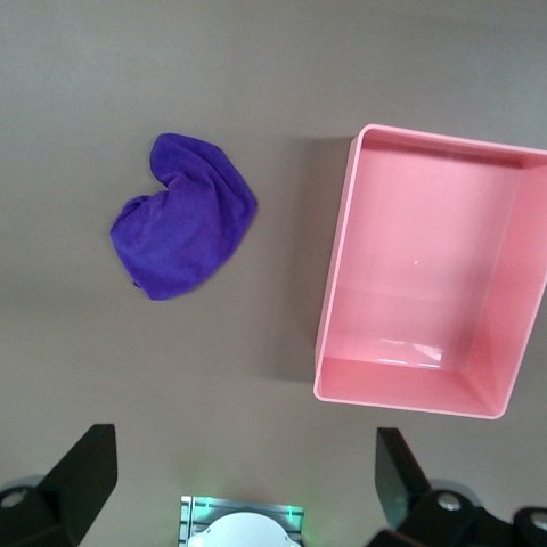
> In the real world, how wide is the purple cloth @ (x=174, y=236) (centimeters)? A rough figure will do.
14 centimeters
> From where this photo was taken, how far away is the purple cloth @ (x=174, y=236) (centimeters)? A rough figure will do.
54 centimeters
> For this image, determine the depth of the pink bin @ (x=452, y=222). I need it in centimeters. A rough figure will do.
57 centimeters
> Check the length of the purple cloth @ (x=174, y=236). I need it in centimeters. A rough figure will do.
21 centimeters
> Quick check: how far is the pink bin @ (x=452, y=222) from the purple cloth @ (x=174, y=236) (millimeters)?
356 millimeters
